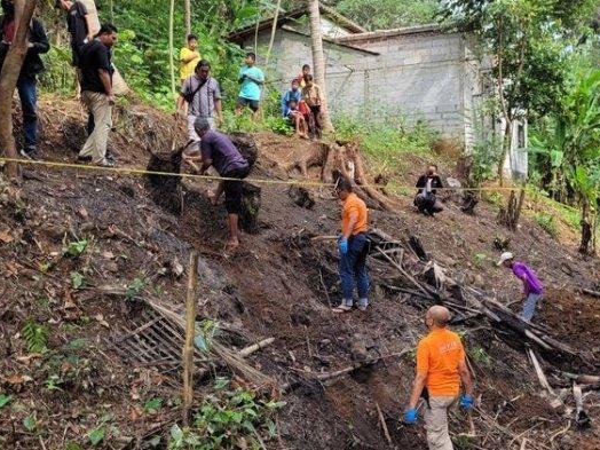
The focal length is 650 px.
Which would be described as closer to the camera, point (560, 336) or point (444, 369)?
point (444, 369)

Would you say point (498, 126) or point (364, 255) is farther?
point (498, 126)

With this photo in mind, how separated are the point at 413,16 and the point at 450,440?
98.6 ft

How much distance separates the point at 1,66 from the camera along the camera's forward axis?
6.79 metres

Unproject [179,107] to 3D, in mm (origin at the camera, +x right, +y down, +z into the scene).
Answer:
(-1779, -1739, 9671)

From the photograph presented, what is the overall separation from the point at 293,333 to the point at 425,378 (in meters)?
1.77

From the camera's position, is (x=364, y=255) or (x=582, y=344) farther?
(x=582, y=344)

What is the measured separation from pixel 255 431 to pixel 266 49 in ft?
53.2

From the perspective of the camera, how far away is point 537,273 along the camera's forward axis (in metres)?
13.0

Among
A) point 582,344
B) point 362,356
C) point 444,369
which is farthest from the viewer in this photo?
point 582,344

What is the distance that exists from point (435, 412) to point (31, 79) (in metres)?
5.40

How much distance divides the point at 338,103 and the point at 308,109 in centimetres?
640

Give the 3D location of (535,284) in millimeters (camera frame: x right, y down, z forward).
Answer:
(3402, 861, 9318)

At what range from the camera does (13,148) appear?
6479 millimetres

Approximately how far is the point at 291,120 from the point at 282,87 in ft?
22.3

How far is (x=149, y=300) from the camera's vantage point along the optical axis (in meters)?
6.02

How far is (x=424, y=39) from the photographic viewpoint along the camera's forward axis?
18599 mm

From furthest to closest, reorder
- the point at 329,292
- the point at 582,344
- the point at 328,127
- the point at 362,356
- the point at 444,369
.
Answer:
1. the point at 328,127
2. the point at 582,344
3. the point at 329,292
4. the point at 362,356
5. the point at 444,369

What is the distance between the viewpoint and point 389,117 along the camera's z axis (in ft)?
62.8

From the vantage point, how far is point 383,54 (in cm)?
1924

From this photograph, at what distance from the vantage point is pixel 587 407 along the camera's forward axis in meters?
7.95

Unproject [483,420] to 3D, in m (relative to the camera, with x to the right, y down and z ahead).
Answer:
(1.97, 2.10, 6.92)

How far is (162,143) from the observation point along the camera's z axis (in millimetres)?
9427
